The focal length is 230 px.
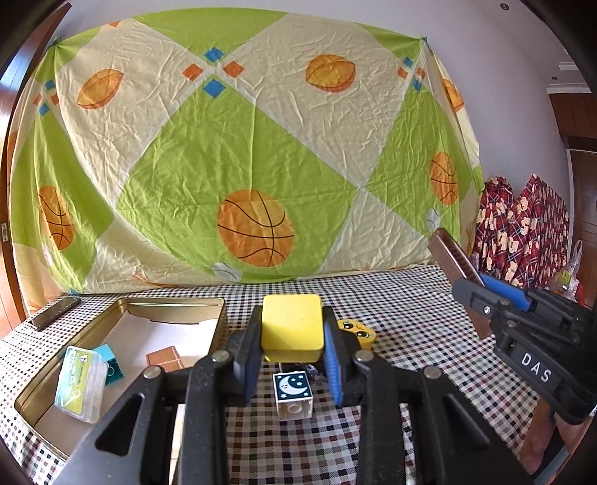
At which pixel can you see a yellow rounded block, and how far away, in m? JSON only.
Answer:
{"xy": [291, 327], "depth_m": 0.102}

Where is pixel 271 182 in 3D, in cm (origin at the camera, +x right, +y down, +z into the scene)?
(-4.0, -14.3, 43.2)

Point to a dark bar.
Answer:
(56,312)

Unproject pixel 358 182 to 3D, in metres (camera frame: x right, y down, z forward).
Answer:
(0.147, -0.162, 0.475)

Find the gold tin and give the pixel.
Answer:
(220,310)

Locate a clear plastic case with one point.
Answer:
(78, 377)

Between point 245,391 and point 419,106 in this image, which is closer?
point 245,391

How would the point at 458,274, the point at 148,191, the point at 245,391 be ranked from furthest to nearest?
the point at 148,191 > the point at 458,274 > the point at 245,391

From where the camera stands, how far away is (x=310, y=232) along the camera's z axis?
18.67 inches

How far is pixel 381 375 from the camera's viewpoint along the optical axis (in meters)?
0.066

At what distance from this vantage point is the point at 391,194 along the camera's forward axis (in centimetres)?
50.2

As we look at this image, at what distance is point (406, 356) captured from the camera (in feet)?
0.803

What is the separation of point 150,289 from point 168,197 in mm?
217

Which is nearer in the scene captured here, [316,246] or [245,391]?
[245,391]

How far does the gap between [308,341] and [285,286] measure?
1.287 feet

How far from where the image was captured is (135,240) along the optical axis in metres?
0.409

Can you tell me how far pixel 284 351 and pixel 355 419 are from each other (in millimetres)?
140

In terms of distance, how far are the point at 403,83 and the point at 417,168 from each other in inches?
10.37

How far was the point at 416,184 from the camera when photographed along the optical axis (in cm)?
51.2

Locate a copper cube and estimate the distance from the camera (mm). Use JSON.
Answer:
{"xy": [164, 358], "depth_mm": 212}

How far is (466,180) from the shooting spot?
57.9cm

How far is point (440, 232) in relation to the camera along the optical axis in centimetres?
15.9
